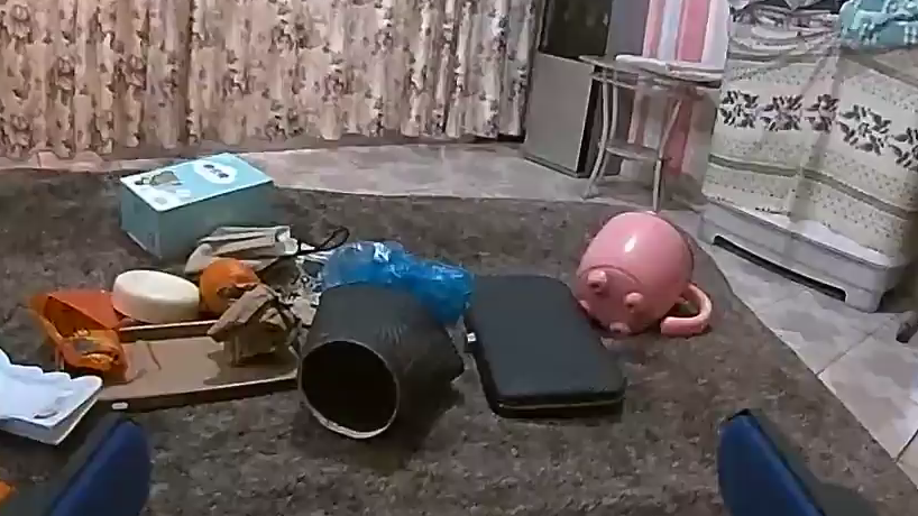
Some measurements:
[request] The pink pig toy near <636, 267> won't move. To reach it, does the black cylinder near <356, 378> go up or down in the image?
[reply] up
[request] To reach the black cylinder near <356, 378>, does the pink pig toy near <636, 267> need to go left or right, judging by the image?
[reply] left
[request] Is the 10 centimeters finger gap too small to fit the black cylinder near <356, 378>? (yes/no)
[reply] no
